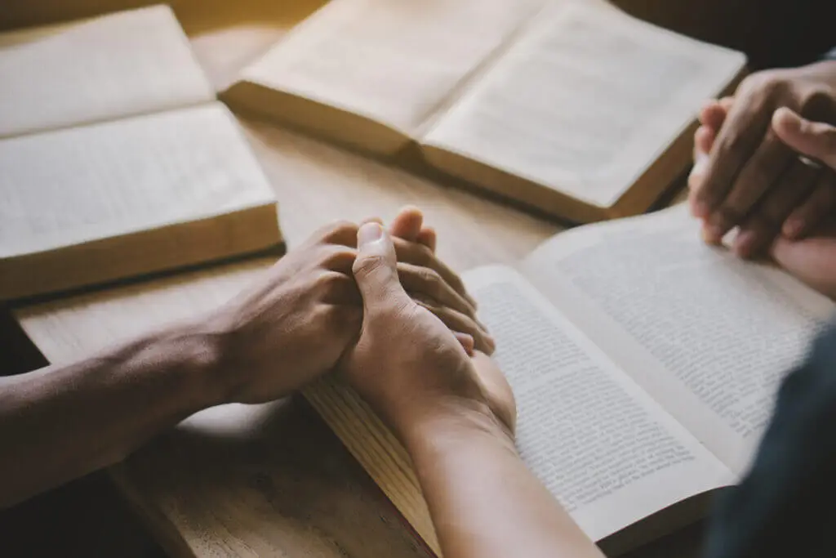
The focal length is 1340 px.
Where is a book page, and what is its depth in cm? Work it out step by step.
Pixel: (587, 415)
Opposite edges: (469, 272), (662, 508)
Span in pixels = √((662 - 469)² + (508 - 272)²) = 305 px
Real span ≈ 17.0 cm
Distance from the camera = focal length × real span / span in pixels = 1340 × 17.0 / 305 = 74.7 cm
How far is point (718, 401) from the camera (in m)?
0.767
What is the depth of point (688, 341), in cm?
80.5
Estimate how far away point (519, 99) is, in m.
0.959
